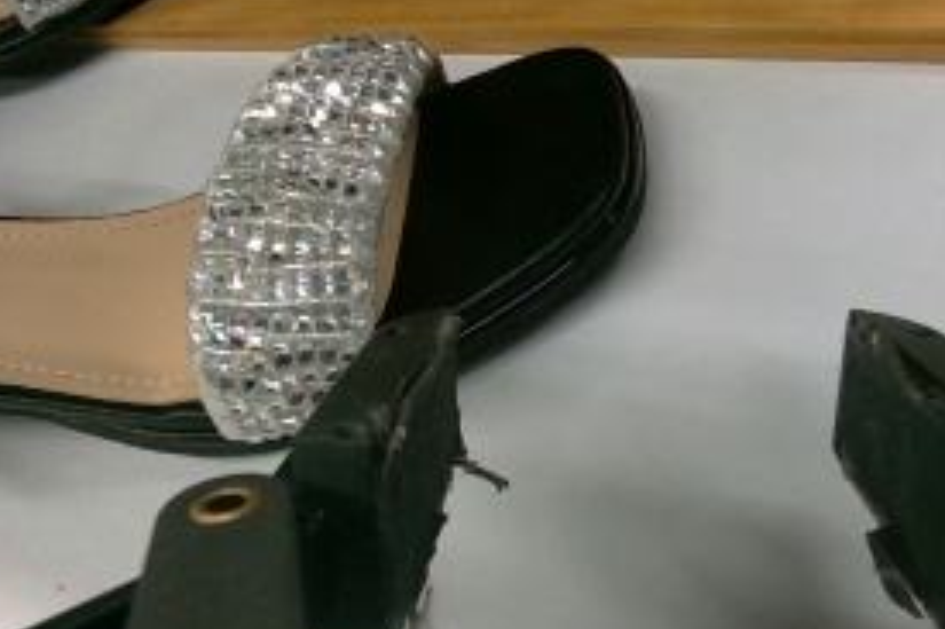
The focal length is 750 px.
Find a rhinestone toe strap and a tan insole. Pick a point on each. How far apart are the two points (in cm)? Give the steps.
Rhinestone toe strap: at (283, 273), depth ~ 12.3 cm
Tan insole: at (36, 304), depth ~ 15.6 cm
Difference in the image plane ~ 6.6 cm
Depth difference = 15.6 - 12.3 = 3.3 cm
Total distance = sqrt(difference in the image plane**2 + depth difference**2) = sqrt(6.6**2 + 3.3**2) = 7.4 cm
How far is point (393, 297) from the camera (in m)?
0.146
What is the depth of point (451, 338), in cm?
9.2
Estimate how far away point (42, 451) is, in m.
0.171
